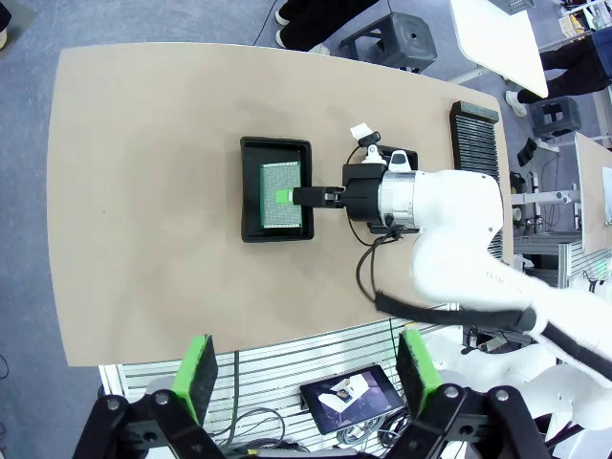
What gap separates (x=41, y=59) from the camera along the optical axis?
107.5 centimetres

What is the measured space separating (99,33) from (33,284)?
1151mm

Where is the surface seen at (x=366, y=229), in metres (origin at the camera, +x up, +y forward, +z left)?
(0.011, 0.737, -0.129)

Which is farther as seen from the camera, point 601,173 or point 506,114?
point 506,114

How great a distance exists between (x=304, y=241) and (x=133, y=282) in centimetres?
33.4

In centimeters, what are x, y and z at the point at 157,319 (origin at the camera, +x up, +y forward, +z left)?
(-15.4, 56.7, 26.8)

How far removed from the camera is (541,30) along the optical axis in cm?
273.4

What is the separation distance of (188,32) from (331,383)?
5.114 ft

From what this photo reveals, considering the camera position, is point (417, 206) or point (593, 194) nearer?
point (417, 206)

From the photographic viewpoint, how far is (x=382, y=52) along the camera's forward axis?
1518 mm

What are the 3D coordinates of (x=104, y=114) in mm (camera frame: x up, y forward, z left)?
(214, 517, 360)

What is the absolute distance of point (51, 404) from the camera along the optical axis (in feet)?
3.73

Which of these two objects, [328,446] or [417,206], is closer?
[417,206]

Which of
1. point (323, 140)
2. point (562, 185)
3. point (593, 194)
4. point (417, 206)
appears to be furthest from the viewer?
point (562, 185)

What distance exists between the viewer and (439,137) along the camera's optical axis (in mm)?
825

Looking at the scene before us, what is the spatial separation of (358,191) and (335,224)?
203 millimetres

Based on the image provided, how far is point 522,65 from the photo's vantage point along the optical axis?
1037mm

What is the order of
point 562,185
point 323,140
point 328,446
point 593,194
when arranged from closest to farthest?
point 323,140, point 328,446, point 593,194, point 562,185

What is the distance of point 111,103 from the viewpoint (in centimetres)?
52.1

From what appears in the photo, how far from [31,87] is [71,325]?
1278mm

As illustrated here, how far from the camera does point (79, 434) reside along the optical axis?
1.19m

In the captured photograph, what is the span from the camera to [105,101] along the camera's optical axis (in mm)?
516

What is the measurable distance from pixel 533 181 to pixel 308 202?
9.004ft
